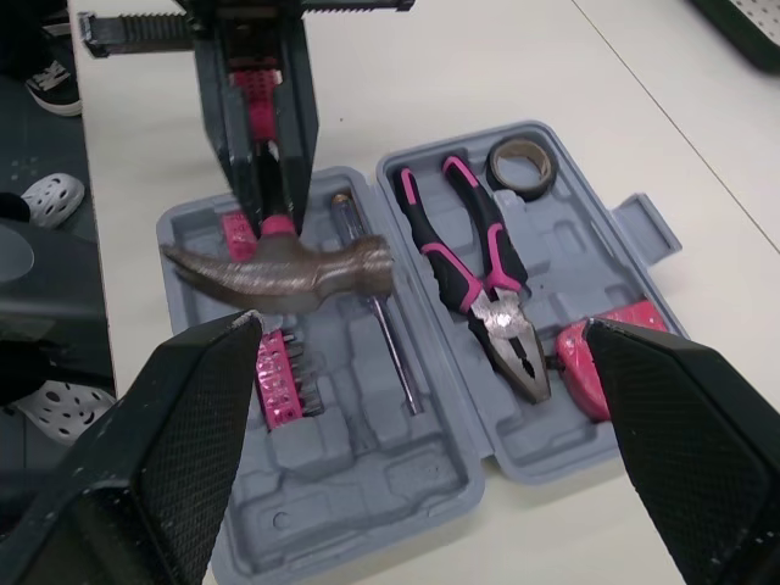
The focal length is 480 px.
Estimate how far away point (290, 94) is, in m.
0.163
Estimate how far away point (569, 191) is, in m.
0.288
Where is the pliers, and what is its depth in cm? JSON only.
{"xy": [489, 301], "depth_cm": 25.0}
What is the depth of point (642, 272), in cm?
25.7
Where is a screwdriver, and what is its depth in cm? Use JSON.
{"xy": [350, 228], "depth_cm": 27.0}
